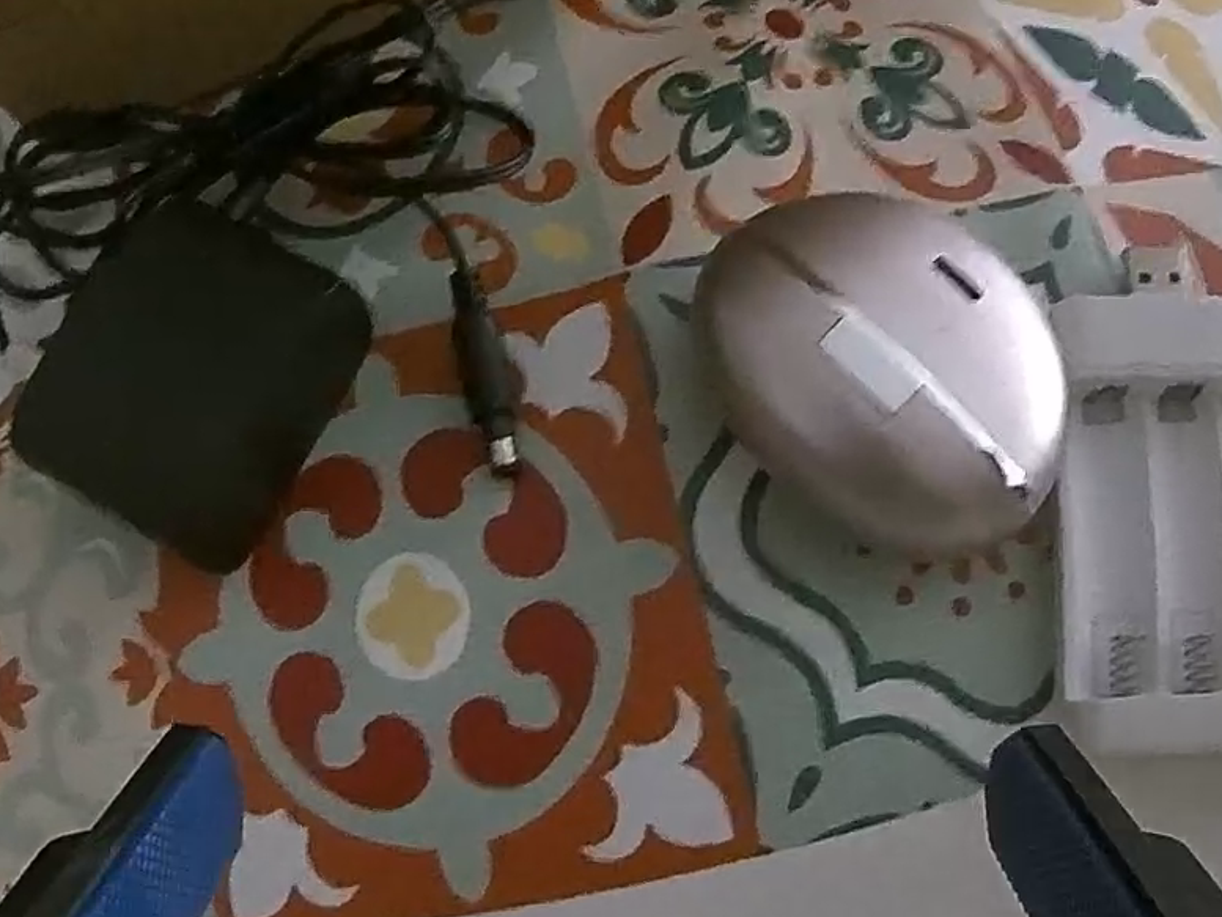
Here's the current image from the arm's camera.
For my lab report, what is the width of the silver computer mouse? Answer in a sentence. It's about 6.1 centimetres across.
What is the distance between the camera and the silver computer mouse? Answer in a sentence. It's about 13.0 centimetres away.
